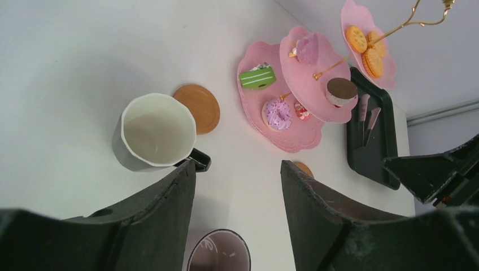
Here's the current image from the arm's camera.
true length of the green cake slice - 2.8 inches
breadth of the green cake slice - 1.5 inches
